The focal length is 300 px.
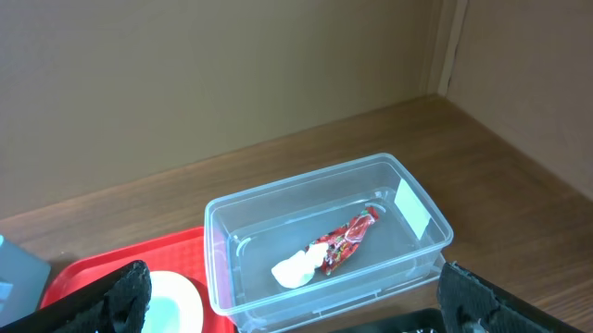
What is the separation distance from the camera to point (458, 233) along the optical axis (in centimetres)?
48.8

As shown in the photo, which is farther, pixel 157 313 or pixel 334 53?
pixel 334 53

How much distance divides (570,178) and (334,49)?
0.499 meters

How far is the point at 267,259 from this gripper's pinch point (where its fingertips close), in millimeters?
419

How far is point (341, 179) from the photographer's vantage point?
0.508 m

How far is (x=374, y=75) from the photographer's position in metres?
0.709

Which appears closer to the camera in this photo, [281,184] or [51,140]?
[281,184]

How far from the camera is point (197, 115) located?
2.103 feet

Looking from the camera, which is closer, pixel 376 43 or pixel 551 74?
pixel 551 74

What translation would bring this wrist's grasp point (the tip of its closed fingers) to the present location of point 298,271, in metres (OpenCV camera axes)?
(0.008, 0.118, 0.337)

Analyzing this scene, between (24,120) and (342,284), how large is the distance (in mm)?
627

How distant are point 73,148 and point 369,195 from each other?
595mm

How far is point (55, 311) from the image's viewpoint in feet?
0.203

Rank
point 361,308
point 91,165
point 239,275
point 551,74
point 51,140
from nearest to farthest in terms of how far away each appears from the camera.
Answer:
point 361,308, point 239,275, point 551,74, point 51,140, point 91,165

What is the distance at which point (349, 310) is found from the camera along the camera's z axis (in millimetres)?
421

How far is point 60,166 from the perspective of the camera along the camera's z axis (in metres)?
0.623

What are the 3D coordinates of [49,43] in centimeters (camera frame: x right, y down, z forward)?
(-39.8, -20.0, 48.6)

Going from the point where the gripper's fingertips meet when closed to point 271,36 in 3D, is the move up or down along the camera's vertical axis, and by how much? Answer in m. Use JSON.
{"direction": "up", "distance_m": 0.286}

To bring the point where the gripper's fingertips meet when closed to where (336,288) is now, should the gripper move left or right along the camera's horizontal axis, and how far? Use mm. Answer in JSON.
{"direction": "right", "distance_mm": 54}

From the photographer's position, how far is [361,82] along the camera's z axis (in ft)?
2.334

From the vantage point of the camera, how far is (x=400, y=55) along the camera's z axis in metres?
0.695

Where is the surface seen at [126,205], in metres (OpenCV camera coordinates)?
(-0.355, 0.086, 0.634)

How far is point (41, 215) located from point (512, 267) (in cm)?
89.3

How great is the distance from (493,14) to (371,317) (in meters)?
0.612

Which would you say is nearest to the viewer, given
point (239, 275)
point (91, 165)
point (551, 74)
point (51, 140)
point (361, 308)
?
point (361, 308)

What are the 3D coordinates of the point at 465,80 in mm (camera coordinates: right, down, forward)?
(405, -199, 703)

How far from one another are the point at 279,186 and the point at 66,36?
42.7 cm
